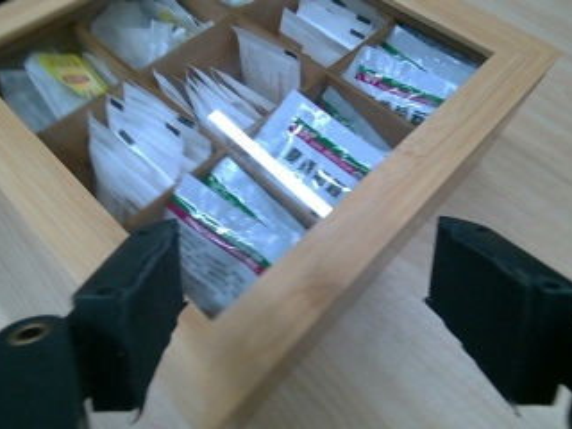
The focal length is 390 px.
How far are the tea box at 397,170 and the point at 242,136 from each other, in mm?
I get 71 millimetres.
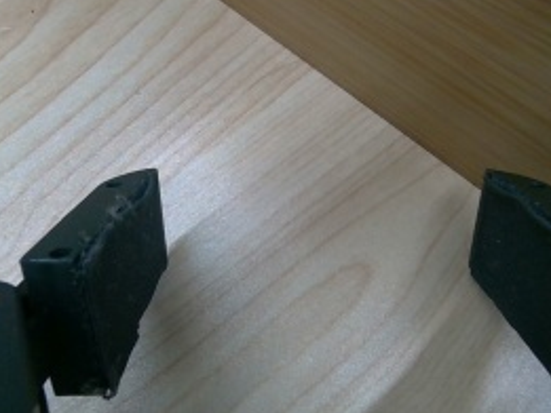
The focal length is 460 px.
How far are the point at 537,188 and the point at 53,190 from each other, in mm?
I get 106 millimetres.
